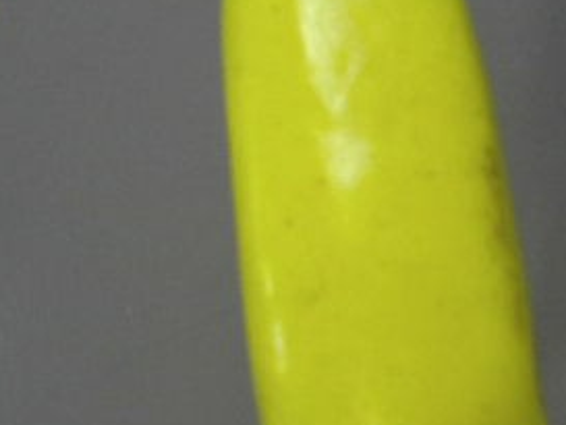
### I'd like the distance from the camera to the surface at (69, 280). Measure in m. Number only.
0.514

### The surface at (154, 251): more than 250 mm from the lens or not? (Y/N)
Y

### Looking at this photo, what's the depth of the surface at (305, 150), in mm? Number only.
126

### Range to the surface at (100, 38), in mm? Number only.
523

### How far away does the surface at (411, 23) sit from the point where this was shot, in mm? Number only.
129

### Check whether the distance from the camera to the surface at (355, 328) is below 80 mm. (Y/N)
N

